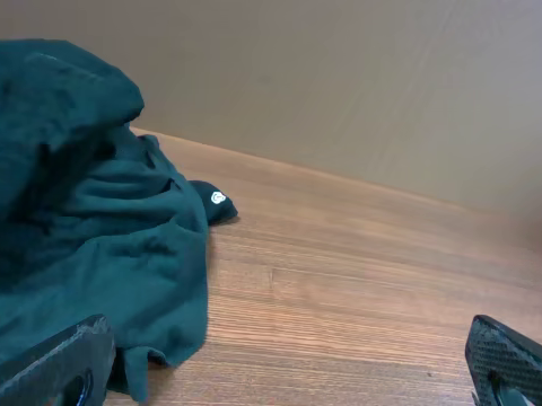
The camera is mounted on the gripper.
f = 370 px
In camera coordinates, point 504,120 has a depth of 60.8 centimetres.
Point 71,243 and point 149,40 are 36.0 centimetres apart.
The distance from the camera to point 228,204 is 43.9 centimetres.
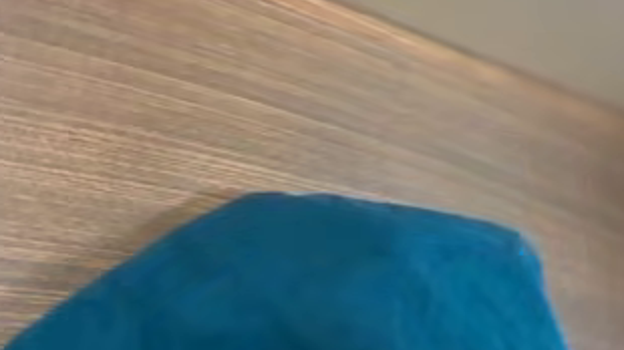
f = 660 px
In camera coordinates, point 580,342 has a depth of 52.4 centimetres.
Point 504,95 and point 429,135 are 9.9 centimetres apart.
The distance from the camera to point 111,43 is 38.4 centimetres.
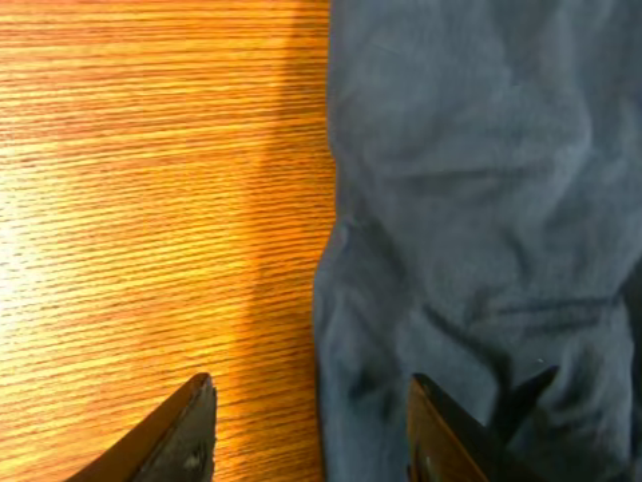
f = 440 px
In camera coordinates, point 12,83 has a depth of 13.1 centimetres.
Point 221,326 and point 55,291 are 5.3 centimetres apart.
The distance from the camera to point 563,72 is 18.4 centimetres.
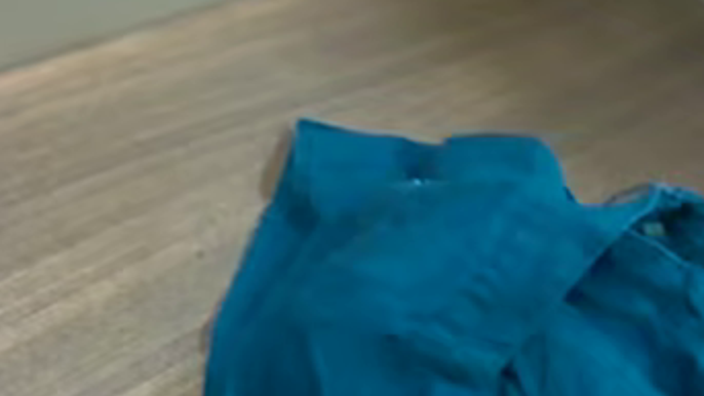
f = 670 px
In camera coordinates, point 282,327 has a depth of 35.8 centimetres.
Point 645,288 and point 282,327 are 19.4 centimetres apart.
The distance from the camera to point 645,288 is 35.4 centimetres.
